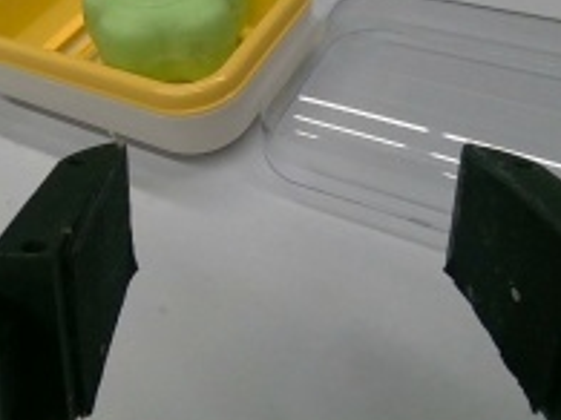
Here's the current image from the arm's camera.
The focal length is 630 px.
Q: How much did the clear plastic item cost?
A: I can't tell its price from the photo.
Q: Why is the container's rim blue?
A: It's yellow, not blue.
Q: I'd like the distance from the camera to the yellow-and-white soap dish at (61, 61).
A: 22.2 cm
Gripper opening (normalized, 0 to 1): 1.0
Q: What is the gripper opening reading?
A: 1.0 (normalized)
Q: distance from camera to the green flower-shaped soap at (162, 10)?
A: 21.8 cm
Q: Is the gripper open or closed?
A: The gripper is open.
